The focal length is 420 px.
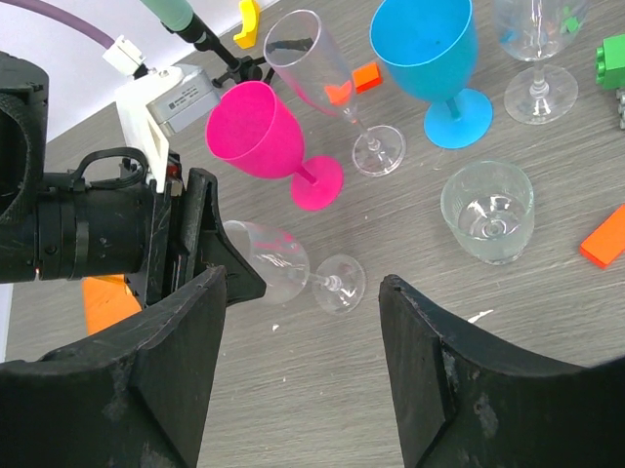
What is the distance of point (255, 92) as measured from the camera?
417 mm

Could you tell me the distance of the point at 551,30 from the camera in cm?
32.2

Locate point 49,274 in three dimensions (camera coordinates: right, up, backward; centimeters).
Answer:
(-14.4, -2.2, -22.7)

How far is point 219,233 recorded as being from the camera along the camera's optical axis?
0.912 feet

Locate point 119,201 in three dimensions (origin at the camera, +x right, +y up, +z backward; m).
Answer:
(-0.114, 0.019, -0.247)

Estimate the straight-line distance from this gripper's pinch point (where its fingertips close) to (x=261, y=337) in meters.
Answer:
0.389

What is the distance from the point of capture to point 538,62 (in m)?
0.408

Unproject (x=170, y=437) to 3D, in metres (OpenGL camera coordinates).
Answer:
(-0.030, -0.044, -0.089)

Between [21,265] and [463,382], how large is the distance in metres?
0.230

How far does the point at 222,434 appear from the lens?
50.7cm

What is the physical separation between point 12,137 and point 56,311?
64.9 cm

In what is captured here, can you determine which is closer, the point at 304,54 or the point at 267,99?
the point at 304,54

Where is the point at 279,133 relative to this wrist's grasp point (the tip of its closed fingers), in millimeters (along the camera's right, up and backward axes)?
(-26, 112, -245)

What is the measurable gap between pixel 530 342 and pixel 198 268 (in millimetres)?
304

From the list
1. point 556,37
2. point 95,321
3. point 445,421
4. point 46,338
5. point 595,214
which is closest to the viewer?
point 445,421

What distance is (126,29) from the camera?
71.1 centimetres

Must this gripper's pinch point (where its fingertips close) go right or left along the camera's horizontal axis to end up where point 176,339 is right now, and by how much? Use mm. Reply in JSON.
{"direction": "left", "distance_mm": 26}

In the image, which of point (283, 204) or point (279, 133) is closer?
point (279, 133)

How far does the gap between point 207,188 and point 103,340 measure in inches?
7.01

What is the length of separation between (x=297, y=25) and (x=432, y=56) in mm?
142

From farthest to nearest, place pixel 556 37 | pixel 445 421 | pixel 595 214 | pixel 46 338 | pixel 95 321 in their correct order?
pixel 46 338 > pixel 95 321 > pixel 595 214 > pixel 556 37 > pixel 445 421

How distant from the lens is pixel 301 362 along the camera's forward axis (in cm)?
48.5

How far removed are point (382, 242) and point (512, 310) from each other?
0.492ft

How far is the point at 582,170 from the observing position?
15.85 inches

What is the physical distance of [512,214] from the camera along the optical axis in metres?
0.376

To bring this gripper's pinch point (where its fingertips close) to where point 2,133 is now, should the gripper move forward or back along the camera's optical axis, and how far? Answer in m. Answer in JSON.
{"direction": "forward", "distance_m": 0.032}

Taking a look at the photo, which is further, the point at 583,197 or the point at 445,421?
the point at 583,197
